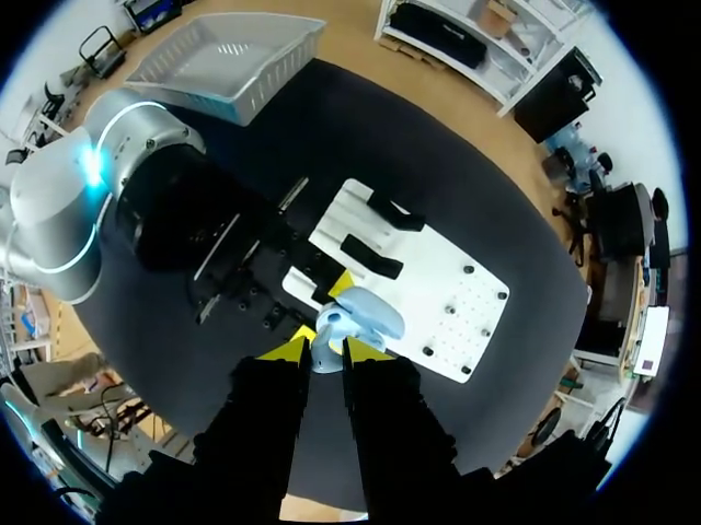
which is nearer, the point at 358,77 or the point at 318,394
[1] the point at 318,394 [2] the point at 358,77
1

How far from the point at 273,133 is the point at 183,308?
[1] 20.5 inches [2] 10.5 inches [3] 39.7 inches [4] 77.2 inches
2

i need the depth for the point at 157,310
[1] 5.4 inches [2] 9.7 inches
2

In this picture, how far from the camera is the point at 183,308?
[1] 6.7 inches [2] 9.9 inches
2

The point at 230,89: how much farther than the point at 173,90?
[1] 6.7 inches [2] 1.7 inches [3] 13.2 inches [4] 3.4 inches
4

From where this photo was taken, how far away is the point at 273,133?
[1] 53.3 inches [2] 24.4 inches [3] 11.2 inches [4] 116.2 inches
3

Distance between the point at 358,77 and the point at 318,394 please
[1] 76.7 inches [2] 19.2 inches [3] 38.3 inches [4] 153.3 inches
2

